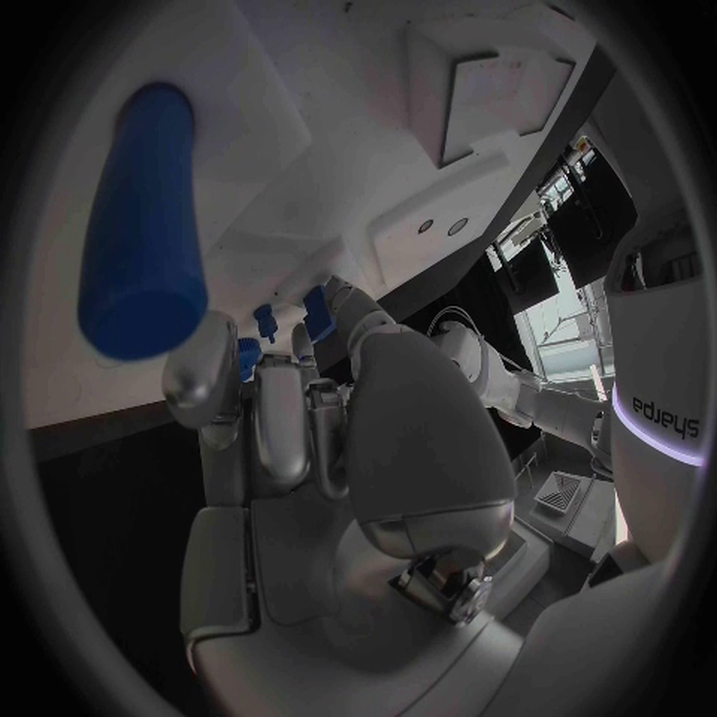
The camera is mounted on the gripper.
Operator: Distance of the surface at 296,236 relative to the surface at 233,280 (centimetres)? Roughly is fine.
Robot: 4 cm
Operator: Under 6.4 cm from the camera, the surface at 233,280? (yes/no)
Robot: No
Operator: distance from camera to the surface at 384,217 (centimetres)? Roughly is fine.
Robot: 11 cm
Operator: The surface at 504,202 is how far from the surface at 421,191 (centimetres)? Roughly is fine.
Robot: 14 cm
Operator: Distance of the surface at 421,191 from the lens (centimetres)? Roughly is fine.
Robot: 10 cm
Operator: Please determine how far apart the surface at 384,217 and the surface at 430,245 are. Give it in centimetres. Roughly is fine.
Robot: 8 cm
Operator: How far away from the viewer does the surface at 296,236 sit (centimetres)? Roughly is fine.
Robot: 9 cm
